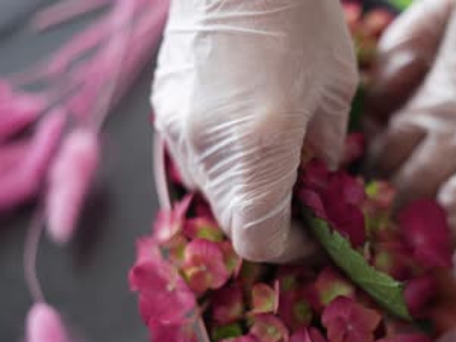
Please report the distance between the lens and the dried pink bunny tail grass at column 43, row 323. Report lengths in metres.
Looks like 0.621 m.

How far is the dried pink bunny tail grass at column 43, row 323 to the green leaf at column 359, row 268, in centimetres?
Close to 18.9 cm.

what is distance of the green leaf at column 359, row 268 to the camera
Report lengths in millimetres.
About 510 mm from the camera.

